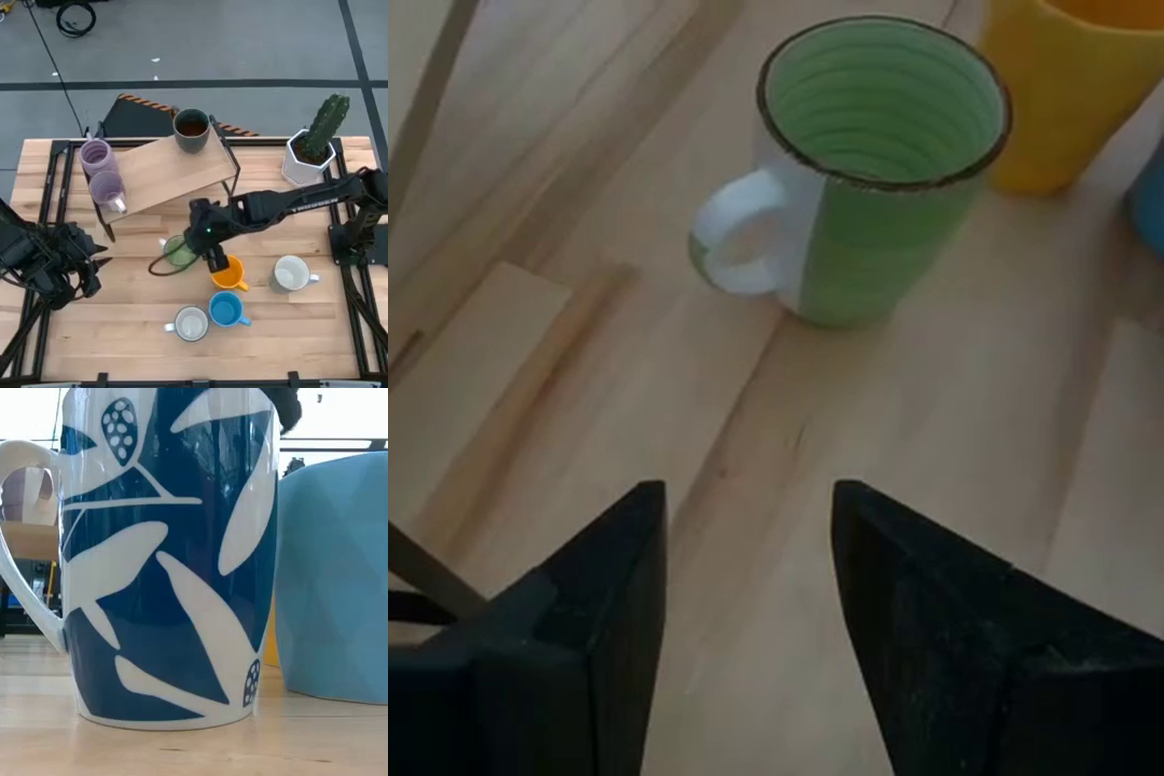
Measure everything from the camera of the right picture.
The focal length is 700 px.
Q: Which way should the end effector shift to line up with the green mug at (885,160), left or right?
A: right
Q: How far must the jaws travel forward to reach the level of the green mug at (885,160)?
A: 207 millimetres
